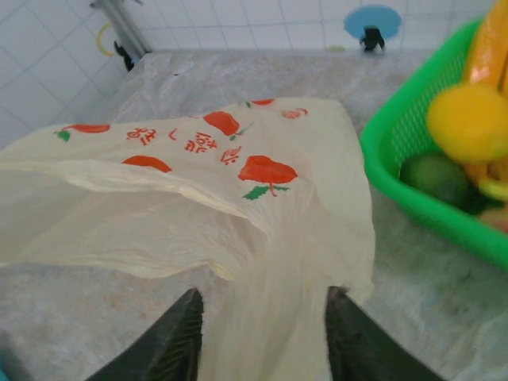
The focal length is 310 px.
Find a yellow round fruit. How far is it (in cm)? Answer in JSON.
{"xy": [468, 114], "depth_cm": 27.1}
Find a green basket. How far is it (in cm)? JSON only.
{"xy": [395, 135], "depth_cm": 30.7}
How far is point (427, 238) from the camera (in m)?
0.315
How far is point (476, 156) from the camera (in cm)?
27.4
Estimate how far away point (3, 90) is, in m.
0.582
